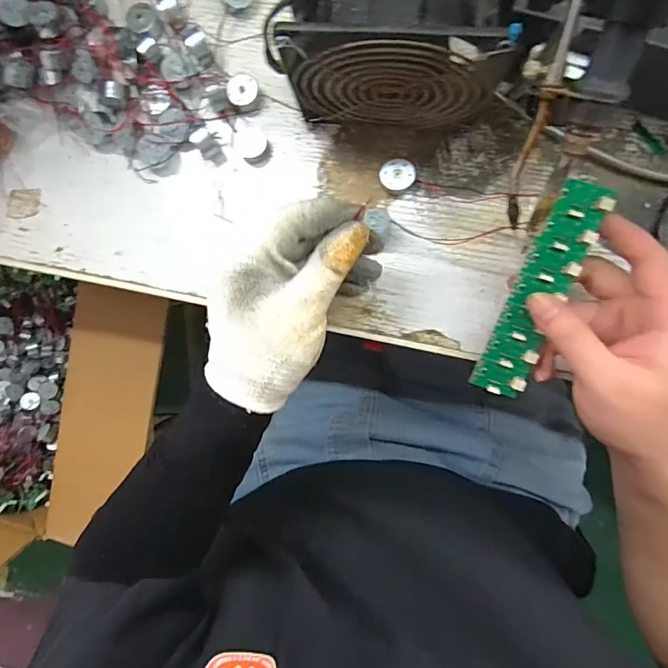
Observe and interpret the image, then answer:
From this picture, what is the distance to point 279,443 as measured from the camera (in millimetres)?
458

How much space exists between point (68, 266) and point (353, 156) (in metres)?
0.245

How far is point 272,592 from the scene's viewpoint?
0.308m

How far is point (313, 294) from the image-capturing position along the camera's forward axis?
0.785 feet

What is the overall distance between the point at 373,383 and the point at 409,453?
0.281 feet

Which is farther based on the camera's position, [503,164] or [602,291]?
[503,164]

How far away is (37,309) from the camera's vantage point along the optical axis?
546 millimetres

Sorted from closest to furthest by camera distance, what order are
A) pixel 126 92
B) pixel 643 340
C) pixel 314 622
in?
pixel 643 340 < pixel 314 622 < pixel 126 92

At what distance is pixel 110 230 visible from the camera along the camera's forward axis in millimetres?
338

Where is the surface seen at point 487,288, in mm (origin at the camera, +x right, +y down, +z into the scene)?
(110, -34, 321)

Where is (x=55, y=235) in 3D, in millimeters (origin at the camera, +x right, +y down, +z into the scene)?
(-228, -81, 338)

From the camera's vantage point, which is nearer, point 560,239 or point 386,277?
point 560,239

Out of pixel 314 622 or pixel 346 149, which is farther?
pixel 346 149

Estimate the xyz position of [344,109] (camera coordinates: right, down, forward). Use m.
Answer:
(0.007, -0.151, 0.282)

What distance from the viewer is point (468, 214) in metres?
0.319

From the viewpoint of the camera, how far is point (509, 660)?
275 mm

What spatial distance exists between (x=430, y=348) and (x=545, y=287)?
8.8 centimetres

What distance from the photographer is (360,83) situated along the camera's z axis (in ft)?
0.814

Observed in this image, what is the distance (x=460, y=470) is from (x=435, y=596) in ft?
0.474

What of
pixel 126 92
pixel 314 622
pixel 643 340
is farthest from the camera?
pixel 126 92

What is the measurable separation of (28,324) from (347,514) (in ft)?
1.561

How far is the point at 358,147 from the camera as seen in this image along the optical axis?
319 mm

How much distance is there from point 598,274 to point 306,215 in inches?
7.28
